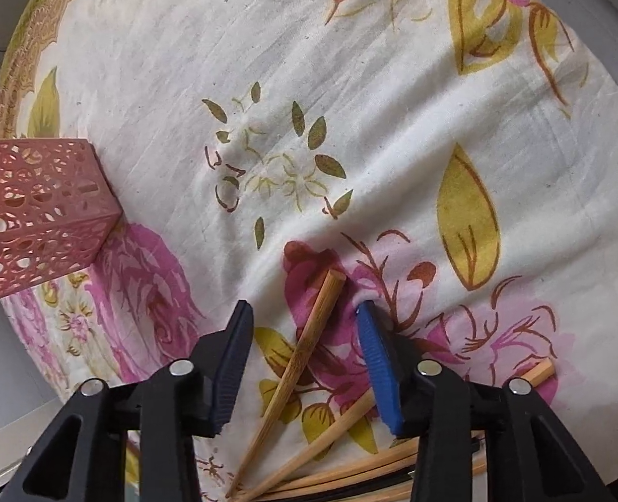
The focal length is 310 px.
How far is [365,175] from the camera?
4.39 inches

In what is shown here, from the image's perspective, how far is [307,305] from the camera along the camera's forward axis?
13.5cm

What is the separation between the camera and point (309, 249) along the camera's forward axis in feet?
0.411

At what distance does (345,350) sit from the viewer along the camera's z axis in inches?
5.26

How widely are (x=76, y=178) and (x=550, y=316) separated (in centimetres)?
25.5

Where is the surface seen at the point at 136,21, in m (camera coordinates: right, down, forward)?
(-0.111, -0.144, 0.134)

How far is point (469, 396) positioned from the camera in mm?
67

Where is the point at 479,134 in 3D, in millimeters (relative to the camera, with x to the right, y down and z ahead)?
(62, -41, 94)

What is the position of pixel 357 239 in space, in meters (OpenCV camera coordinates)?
(0.019, -0.004, 0.120)

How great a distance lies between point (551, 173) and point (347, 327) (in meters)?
0.105

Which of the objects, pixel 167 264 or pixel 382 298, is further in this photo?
pixel 167 264

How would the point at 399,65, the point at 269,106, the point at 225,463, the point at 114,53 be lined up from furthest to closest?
the point at 225,463 > the point at 114,53 > the point at 269,106 > the point at 399,65

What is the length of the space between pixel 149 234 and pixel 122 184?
39 mm

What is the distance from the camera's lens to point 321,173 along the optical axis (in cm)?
12.0

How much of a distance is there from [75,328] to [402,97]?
0.313 meters

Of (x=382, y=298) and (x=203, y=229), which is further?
(x=203, y=229)

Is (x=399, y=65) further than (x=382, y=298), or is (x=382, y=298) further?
(x=382, y=298)

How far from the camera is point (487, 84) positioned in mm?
87

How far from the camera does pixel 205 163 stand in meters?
0.138

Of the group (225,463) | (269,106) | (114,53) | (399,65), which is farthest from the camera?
(225,463)

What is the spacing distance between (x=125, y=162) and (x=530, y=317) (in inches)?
8.78

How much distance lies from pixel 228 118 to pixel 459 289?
0.402 feet

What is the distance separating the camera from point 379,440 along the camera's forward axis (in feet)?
0.456
